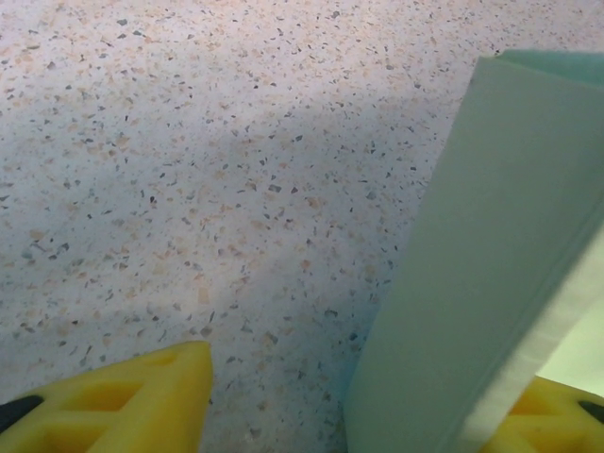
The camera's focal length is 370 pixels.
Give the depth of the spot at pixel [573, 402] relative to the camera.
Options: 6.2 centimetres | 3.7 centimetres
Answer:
6.2 centimetres
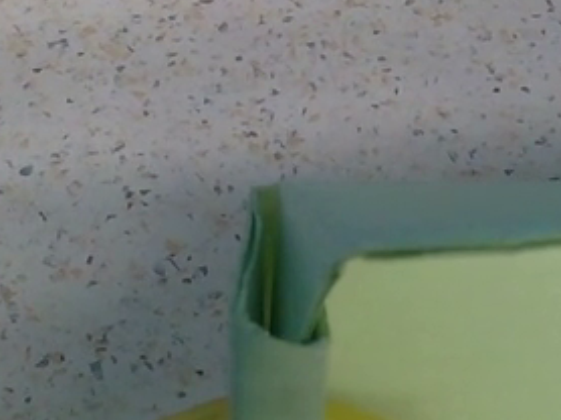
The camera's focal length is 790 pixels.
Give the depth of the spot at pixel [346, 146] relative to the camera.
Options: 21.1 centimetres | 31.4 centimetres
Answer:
21.1 centimetres
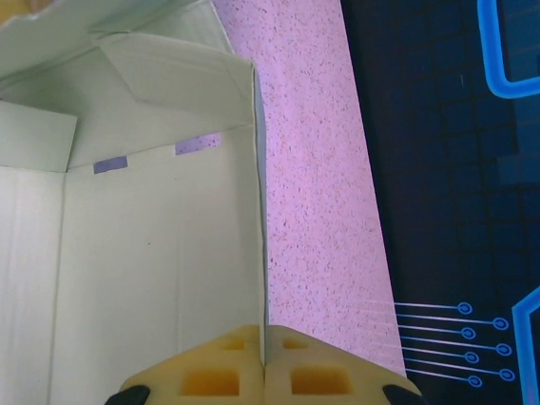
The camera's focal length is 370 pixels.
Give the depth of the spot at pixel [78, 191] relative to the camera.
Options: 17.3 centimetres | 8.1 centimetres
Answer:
17.3 centimetres
